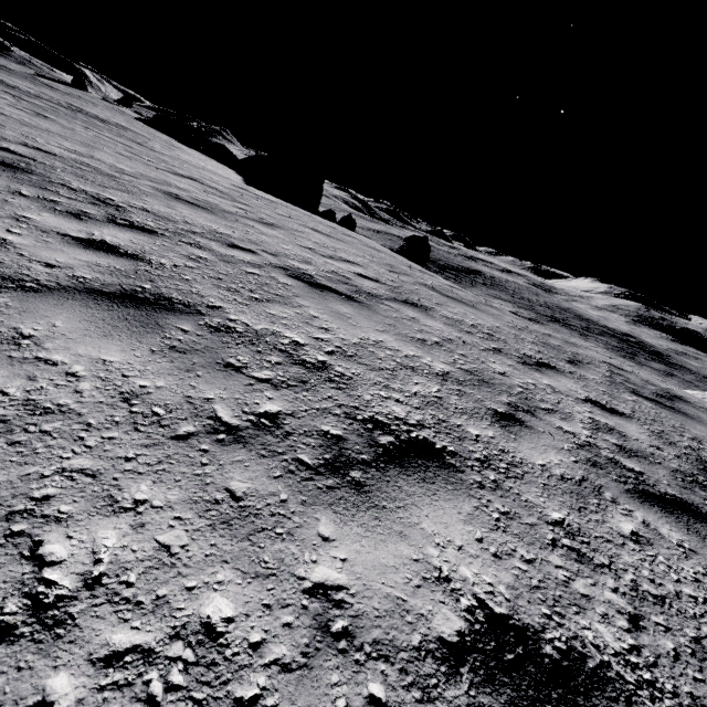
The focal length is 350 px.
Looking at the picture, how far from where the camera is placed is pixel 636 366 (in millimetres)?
44469

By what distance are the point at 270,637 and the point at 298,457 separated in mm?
770

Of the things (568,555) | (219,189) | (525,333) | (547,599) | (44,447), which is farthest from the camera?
(219,189)

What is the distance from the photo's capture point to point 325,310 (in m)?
3.89

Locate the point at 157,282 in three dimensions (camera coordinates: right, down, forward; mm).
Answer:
(-1663, -604, 2998)

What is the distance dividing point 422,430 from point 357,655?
1437 millimetres

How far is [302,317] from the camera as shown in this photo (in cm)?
346

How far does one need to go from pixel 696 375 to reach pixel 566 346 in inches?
2589

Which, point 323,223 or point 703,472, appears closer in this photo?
point 703,472

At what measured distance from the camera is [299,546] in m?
1.33

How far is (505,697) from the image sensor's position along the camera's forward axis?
3.67ft

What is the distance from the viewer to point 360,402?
2416 millimetres

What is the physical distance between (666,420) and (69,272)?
718 cm

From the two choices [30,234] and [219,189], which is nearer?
[30,234]

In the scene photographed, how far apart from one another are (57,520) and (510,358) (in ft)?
16.3

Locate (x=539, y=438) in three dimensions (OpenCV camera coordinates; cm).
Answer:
(154, 70, 293)

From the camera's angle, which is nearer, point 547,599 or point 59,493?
point 59,493

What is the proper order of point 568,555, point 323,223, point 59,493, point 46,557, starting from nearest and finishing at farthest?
point 46,557 < point 59,493 < point 568,555 < point 323,223

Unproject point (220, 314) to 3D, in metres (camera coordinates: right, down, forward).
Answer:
(-1.08, -0.32, 2.88)

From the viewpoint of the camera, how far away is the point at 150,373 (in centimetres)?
191

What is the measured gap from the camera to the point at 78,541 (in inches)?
42.8

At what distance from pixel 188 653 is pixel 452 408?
229cm

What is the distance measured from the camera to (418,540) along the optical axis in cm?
155
